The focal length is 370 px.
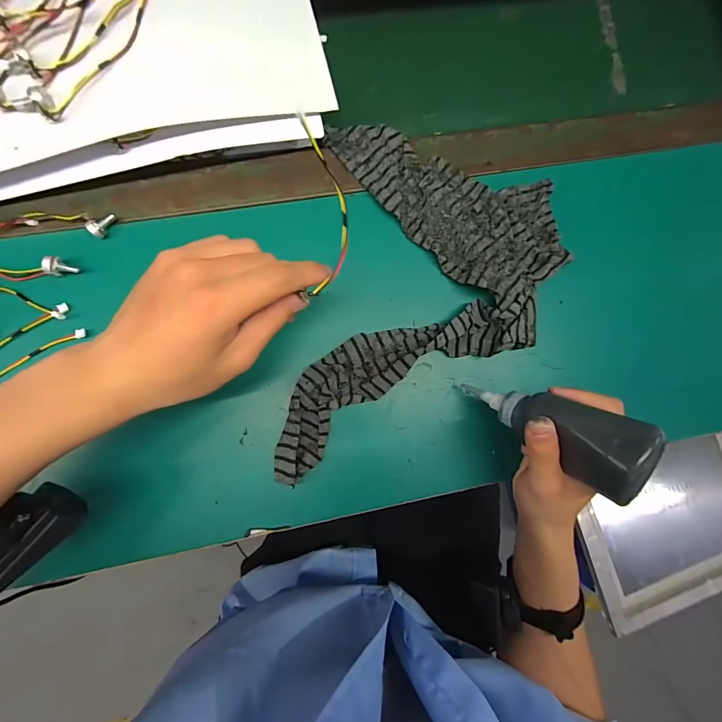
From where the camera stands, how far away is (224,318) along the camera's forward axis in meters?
0.198

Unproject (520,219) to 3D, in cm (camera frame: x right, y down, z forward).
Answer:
(16.0, -14.3, 37.3)

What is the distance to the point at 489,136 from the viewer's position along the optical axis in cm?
38.2

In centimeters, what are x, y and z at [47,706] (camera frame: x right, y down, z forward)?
(-64.2, 70.7, 76.1)

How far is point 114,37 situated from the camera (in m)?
0.290

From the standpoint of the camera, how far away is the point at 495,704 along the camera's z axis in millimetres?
295

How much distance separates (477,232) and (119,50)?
1.093 ft

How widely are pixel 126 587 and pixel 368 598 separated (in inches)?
34.56

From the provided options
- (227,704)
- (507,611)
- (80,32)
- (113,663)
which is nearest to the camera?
(227,704)

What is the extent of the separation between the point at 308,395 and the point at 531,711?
0.305 m

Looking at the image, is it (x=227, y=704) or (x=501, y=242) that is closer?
(x=227, y=704)

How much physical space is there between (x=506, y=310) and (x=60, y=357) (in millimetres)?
333

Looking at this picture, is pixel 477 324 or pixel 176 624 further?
pixel 176 624

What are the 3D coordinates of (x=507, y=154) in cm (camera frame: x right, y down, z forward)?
(15.1, -21.2, 38.1)

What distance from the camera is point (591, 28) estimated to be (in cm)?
42.5

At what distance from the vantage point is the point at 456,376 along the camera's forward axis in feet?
1.185

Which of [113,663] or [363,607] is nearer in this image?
[363,607]

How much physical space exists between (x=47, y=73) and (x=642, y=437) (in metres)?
0.504

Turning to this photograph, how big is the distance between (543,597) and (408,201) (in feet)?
1.284

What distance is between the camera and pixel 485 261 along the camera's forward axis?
35.8 cm

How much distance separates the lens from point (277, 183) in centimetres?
36.0

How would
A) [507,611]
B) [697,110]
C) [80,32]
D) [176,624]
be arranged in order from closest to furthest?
1. [80,32]
2. [507,611]
3. [697,110]
4. [176,624]

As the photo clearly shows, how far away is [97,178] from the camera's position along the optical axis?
1.065 feet
